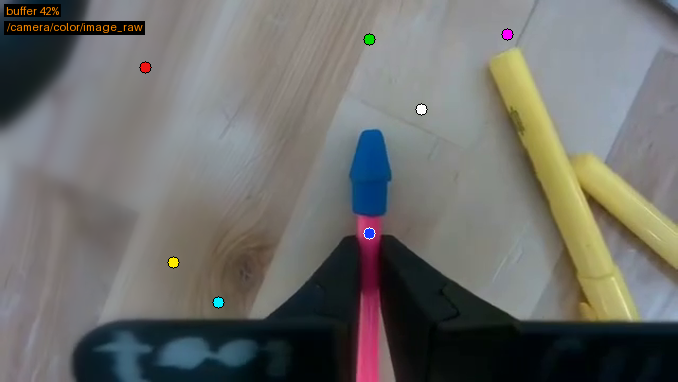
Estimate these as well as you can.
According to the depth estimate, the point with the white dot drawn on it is 4.1 inches from the camera.
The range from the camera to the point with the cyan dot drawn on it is 4.3 inches.
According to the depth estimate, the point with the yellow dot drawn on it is 4.2 inches from the camera.
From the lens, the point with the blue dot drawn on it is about 3.9 inches away.
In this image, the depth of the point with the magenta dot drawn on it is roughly 4.0 inches.
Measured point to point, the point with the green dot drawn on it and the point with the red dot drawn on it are 2.6 inches apart.
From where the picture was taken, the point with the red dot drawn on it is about 4.0 inches away.
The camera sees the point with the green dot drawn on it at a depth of 4.0 inches.
